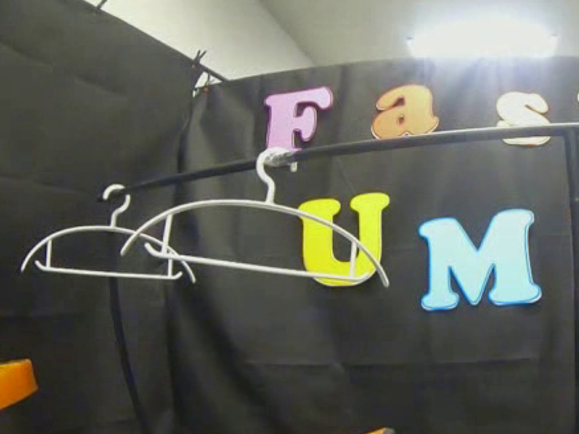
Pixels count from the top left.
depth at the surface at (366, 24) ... 2.777 metres
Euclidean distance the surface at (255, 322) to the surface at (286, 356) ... 0.147 metres
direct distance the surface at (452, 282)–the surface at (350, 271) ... 0.289 metres
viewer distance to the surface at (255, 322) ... 1.224 metres
